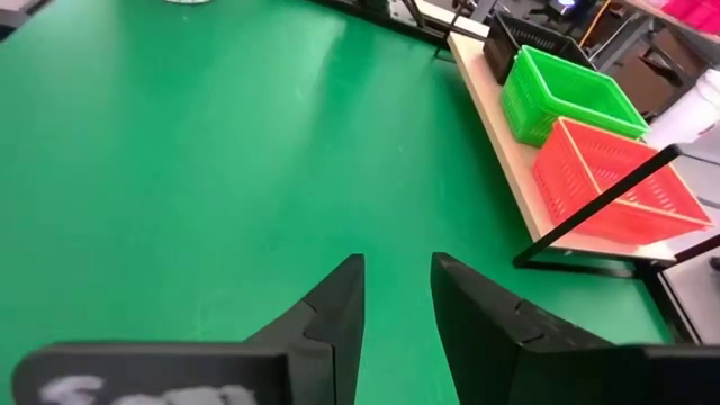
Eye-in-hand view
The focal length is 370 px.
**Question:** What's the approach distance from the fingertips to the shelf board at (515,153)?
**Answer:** Looks like 33.0 cm.

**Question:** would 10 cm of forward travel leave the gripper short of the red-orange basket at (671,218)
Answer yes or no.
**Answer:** yes

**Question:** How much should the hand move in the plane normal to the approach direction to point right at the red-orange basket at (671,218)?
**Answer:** The gripper should go 28.1 cm to the right and 7.6 cm down.

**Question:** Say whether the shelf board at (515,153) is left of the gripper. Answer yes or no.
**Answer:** no

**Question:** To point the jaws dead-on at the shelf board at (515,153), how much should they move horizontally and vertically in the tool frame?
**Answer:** Aligning the claw with the shelf board at (515,153) in the tool frame takes 17.0 cm to the right and 3.8 cm down.

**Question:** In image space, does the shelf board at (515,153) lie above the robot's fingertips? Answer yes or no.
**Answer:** Yes.

